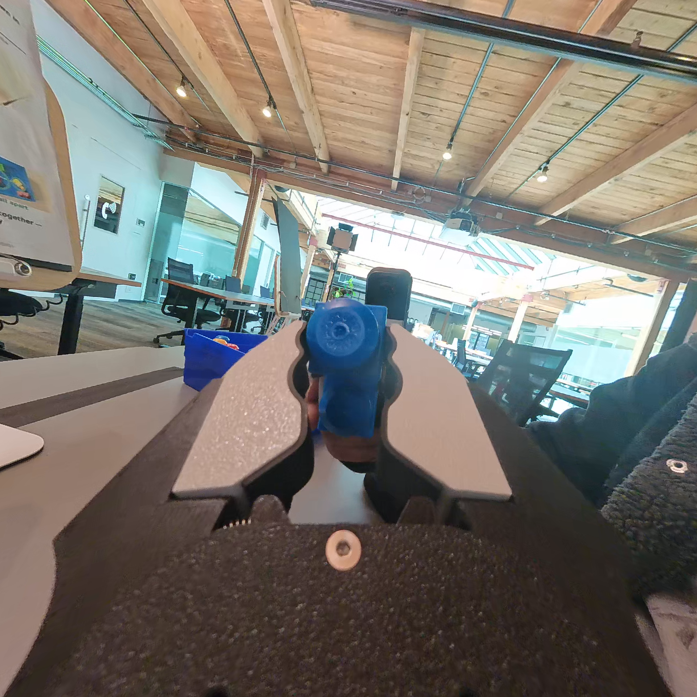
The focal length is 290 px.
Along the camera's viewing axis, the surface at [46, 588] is 0.18 m out.
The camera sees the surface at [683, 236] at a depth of 4.19 m.
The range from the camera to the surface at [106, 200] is 4.68 m.
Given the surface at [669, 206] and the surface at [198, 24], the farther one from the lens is the surface at [669, 206].
